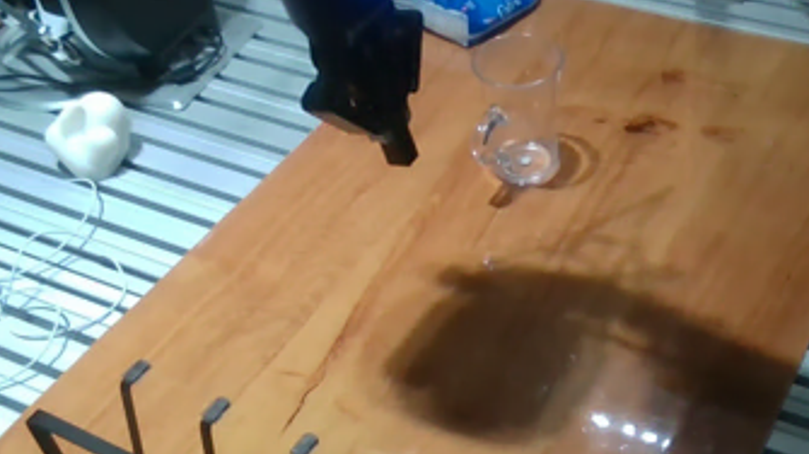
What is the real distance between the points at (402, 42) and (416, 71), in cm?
2.3
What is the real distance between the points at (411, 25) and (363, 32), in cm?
5.5
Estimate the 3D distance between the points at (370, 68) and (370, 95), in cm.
2.3
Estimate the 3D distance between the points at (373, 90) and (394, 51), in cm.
3.3
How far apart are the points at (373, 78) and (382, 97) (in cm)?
1.7
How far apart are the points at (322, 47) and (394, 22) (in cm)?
7.0
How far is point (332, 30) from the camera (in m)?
0.734
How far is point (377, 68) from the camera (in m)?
0.776
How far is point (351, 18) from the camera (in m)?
0.730
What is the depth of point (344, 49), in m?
0.752
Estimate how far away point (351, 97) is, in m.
0.798
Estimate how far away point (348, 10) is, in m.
0.726
